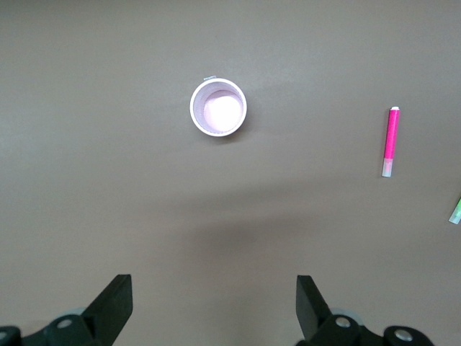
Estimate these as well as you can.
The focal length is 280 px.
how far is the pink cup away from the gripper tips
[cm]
38.6 cm

